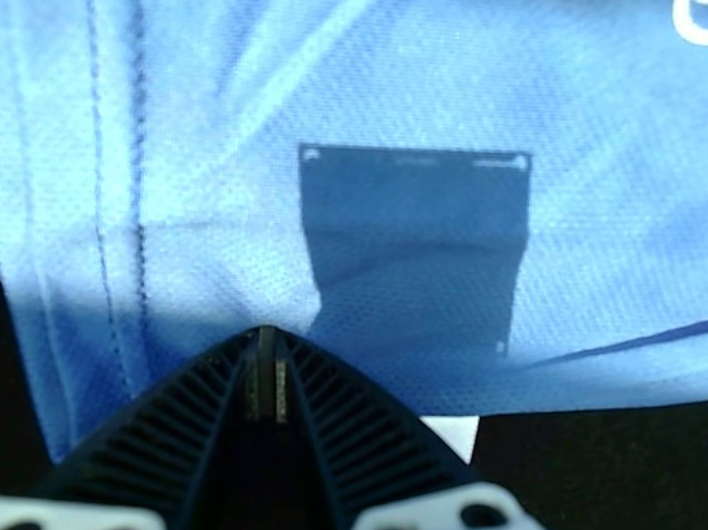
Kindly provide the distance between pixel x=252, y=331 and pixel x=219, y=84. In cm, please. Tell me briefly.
About 5.1 centimeters.
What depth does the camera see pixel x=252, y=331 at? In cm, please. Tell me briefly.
About 12.4 centimeters.
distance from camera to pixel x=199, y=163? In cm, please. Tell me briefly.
Close to 11.6 centimeters.
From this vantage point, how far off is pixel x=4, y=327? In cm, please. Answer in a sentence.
It's roughly 12.8 centimeters from the lens.
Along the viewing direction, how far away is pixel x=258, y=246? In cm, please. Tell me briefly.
Maybe 12.2 centimeters.
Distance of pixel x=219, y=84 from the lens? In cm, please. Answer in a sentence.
Pixel x=219, y=84 sits about 11.3 centimeters away.
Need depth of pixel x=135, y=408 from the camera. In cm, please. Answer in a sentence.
Its depth is about 9.7 centimeters.
